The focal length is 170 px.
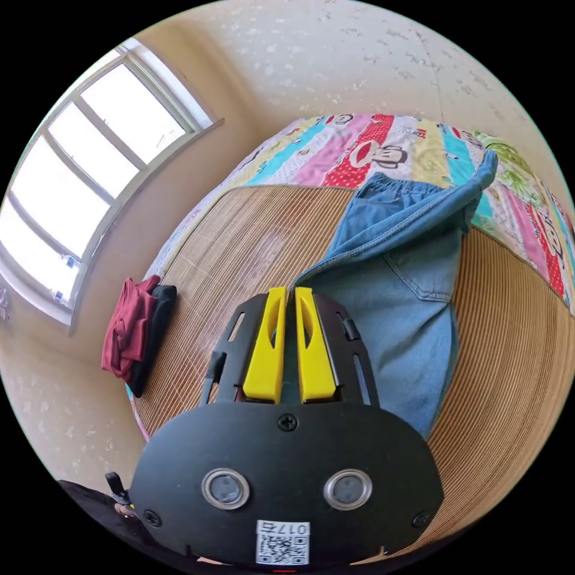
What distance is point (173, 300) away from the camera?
399 millimetres
